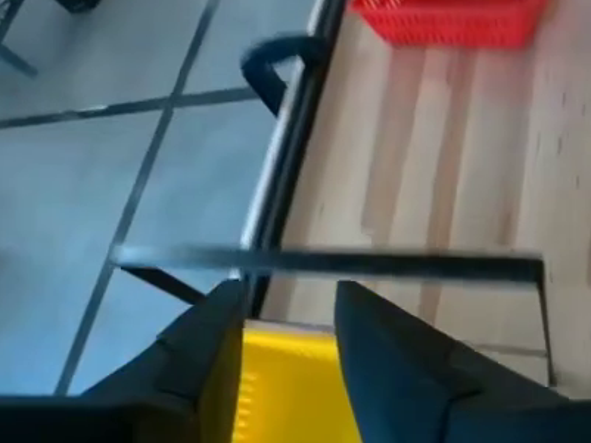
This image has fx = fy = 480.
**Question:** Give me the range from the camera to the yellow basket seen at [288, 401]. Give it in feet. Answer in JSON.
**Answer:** {"estimate_ft": 0.9}

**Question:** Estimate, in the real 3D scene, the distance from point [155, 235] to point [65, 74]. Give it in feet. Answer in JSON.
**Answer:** {"estimate_ft": 5.0}

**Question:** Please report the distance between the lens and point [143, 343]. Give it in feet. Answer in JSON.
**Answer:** {"estimate_ft": 5.2}

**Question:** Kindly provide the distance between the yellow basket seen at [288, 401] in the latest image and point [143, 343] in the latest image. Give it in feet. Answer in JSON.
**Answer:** {"estimate_ft": 4.7}

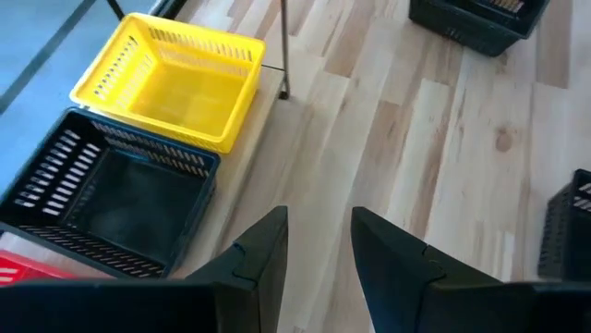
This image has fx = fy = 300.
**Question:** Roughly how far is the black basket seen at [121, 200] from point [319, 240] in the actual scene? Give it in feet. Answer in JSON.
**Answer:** {"estimate_ft": 0.7}

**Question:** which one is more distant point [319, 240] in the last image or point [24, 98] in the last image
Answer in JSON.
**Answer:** {"estimate": "point [24, 98] in the last image"}

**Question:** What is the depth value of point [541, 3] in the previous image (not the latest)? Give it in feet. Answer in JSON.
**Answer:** {"estimate_ft": 1.3}

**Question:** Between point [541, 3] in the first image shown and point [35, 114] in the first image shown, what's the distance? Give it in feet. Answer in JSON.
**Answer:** {"estimate_ft": 9.4}

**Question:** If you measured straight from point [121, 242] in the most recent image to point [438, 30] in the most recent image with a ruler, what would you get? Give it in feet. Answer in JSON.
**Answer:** {"estimate_ft": 1.5}

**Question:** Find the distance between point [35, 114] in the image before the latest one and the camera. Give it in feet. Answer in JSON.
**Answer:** {"estimate_ft": 8.7}

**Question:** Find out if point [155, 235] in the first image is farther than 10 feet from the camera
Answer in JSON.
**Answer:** {"estimate": false}

